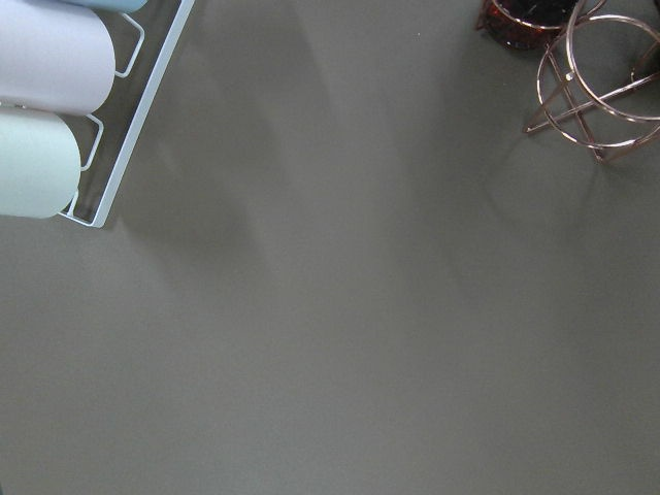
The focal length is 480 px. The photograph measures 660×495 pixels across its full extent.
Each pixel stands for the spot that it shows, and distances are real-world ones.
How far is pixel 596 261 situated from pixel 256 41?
1.070ft

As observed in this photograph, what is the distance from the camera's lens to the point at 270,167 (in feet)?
1.32

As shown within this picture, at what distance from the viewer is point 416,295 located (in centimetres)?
37.8

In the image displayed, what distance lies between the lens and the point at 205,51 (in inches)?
16.43

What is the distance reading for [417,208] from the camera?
0.38 meters

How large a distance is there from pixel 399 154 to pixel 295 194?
9.1 cm

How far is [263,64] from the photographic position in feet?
1.34

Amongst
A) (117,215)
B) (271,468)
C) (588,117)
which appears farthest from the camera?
(117,215)

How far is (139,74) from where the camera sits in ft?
1.39

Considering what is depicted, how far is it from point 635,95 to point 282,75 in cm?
27.6

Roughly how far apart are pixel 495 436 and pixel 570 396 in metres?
0.06

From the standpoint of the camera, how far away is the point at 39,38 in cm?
28.8

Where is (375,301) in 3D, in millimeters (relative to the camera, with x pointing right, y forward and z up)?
(36, 383, -41)

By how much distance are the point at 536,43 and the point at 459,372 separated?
25.7 cm

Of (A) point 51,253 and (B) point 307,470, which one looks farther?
(A) point 51,253

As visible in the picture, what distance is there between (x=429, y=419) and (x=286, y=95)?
28.7 centimetres

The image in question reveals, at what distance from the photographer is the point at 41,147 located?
0.31m

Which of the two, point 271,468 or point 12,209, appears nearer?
point 12,209

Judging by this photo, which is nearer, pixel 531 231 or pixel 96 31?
pixel 96 31

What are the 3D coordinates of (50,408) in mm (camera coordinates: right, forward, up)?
(-249, 424, -141)

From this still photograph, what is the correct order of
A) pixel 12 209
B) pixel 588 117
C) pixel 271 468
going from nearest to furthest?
1. pixel 12 209
2. pixel 588 117
3. pixel 271 468

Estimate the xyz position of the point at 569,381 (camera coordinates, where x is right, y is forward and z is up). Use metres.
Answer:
(0.178, 0.357, -0.097)

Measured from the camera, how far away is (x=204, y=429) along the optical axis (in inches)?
15.76
